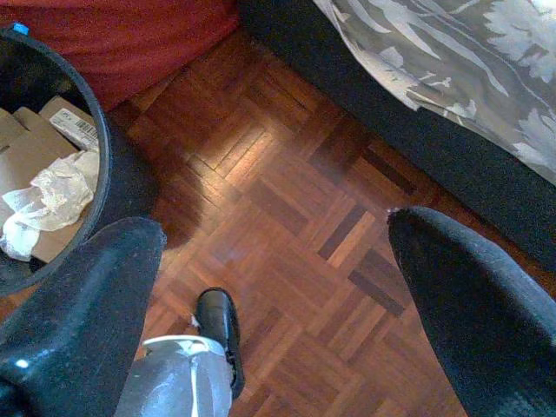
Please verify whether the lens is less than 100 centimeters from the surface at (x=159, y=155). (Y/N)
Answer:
Y
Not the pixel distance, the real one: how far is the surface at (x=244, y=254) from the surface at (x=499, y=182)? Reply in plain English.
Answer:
The distance separating the surface at (x=244, y=254) and the surface at (x=499, y=182) is roughly 40.6 centimeters.
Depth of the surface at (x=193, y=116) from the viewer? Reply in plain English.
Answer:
The range from the camera to the surface at (x=193, y=116) is 63.3 centimeters.
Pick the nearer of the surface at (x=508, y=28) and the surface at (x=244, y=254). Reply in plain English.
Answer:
Between the surface at (x=508, y=28) and the surface at (x=244, y=254), the lens is nearest to the surface at (x=508, y=28).
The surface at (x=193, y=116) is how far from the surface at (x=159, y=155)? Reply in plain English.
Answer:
Measured in 3D, the distance from the surface at (x=159, y=155) to the surface at (x=193, y=116) is 9.2 centimeters.
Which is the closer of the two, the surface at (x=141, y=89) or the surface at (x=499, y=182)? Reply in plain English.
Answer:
Of the surface at (x=141, y=89) and the surface at (x=499, y=182), nearest the camera position is the surface at (x=499, y=182).
